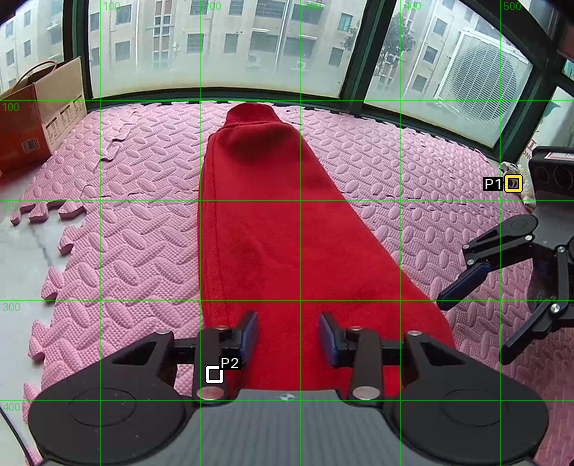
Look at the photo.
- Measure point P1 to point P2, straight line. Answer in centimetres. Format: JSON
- {"value_cm": 75.2}
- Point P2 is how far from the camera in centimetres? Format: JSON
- {"value_cm": 6.7}
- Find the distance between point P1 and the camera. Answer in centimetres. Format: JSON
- {"value_cm": 48.2}
